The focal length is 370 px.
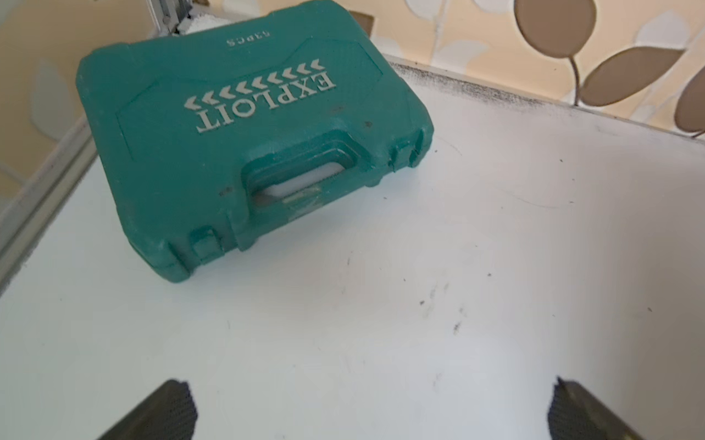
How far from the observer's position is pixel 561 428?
90 mm

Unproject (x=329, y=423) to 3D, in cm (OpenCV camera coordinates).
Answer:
(-1.4, 12.4, 25.1)

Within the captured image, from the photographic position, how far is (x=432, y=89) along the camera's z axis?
1.335 feet

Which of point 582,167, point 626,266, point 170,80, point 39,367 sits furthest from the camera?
point 582,167

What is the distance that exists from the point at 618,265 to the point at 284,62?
35.0 centimetres

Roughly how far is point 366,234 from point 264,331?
0.11 m

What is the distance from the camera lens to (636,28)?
0.36 meters

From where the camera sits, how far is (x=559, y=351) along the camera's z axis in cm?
28.7

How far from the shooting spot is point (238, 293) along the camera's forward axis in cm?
28.3

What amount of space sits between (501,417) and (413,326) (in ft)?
0.27

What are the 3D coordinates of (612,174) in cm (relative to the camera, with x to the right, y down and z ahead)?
(28.1, -4.6, 37.8)

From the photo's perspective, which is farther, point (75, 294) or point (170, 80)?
point (170, 80)

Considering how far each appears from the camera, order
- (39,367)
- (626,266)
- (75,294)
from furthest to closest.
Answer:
(626,266) → (75,294) → (39,367)

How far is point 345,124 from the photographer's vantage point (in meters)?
0.30

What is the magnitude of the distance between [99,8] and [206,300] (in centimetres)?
28.3

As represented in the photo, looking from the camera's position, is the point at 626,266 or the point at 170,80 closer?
the point at 170,80

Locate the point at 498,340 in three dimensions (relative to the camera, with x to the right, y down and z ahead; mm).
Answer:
(114, 87, 286)

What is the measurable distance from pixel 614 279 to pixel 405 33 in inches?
12.87

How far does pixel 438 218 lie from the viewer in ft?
1.09

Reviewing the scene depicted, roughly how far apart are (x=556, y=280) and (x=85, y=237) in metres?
0.38

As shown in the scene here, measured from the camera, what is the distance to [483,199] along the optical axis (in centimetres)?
34.6

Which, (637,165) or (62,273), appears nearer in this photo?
(62,273)

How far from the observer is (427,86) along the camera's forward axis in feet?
1.34
